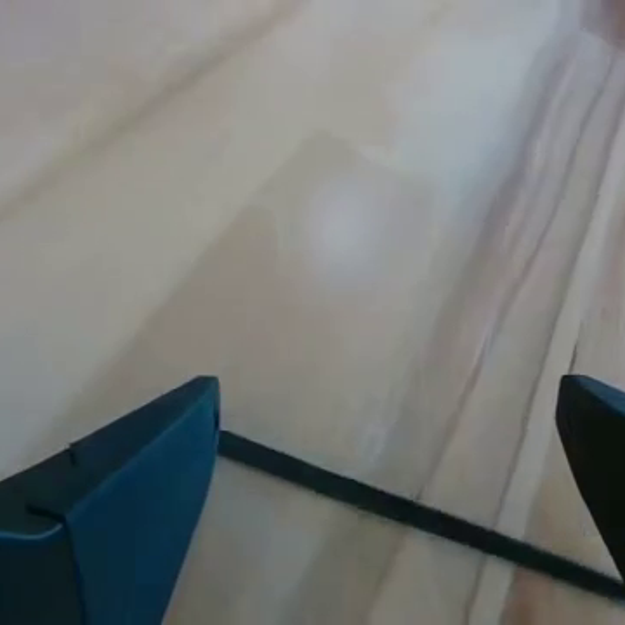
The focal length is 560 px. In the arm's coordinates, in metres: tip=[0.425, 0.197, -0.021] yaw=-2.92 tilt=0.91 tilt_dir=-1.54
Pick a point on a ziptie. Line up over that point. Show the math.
Ziptie: pixel (408, 509)
Spot straight below the gripper: (391, 431)
Gap right in the picture ~ 0.004 m
Gap up in the picture ~ -0.016 m
Picture right, in the arm's axes = (cos(yaw), sin(yaw)) = (cos(-2.92), sin(-2.92)) = (-0.976, -0.220)
Picture up, in the arm's axes = (-sin(yaw), cos(yaw)) = (0.220, -0.976)
Move = gap right * picture right + gap up * picture up = 0.004 * (-0.976, -0.220) + (-0.016) * (0.220, -0.976) = (-0.007, 0.015) m
New position = tip + move = (0.425, 0.197) + (-0.007, 0.015) = (0.418, 0.212) m
Distance to move = sqrt((-0.007)**2 + 0.015**2) = 0.017 m
Lined up already (within 0.02 m)? 0.017 < 0.02, so yes
